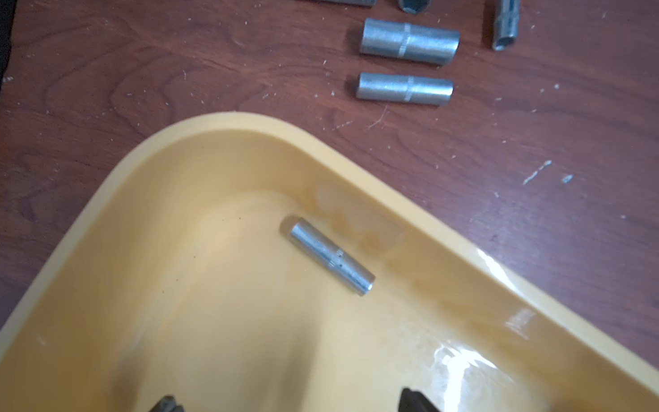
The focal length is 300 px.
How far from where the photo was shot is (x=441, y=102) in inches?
6.69

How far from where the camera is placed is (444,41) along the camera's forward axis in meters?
0.167

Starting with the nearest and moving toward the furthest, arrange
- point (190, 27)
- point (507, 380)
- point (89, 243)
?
point (89, 243)
point (507, 380)
point (190, 27)

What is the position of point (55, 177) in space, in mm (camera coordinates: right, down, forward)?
(-159, -16, 159)

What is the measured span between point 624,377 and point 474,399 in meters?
0.062

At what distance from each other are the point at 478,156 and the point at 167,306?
180 millimetres

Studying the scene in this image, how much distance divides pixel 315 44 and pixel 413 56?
0.054 meters

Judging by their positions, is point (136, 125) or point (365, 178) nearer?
point (365, 178)

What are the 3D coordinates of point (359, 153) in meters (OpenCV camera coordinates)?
(0.015, -0.026, 0.168)

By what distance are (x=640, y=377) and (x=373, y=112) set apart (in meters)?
0.140

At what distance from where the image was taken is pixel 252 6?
7.04 inches

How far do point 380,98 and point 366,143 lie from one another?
23mm

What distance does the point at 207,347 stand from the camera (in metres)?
0.145

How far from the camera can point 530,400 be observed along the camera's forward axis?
0.148 meters

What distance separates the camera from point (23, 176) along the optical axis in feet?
0.519

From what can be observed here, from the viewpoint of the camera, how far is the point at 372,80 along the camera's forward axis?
0.539 ft

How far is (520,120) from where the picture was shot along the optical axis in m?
0.174

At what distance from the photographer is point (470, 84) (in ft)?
0.577

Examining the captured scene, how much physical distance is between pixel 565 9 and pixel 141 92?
0.238 metres

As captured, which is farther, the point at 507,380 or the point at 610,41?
the point at 610,41

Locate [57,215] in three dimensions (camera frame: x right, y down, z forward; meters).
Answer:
(-0.156, 0.005, 0.156)

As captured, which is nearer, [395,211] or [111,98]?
[395,211]

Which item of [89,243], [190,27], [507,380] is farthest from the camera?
[190,27]
